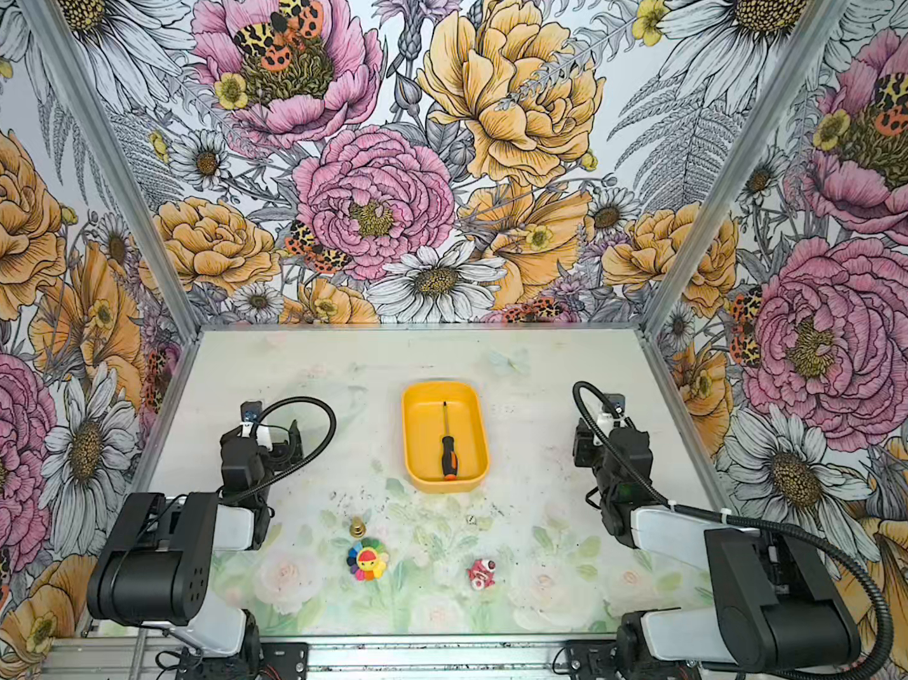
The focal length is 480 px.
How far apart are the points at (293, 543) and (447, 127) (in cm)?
82.5
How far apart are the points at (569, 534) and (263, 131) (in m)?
0.95
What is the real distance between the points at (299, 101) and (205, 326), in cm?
64.3
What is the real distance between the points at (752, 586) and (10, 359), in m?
0.95
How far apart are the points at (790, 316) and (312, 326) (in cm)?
101.4
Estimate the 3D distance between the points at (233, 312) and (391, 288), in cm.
41.8
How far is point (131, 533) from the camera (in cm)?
48.6
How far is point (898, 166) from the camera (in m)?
0.66
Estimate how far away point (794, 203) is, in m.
0.83
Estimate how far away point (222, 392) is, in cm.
110.7
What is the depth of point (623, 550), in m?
0.88
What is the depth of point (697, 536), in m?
0.55
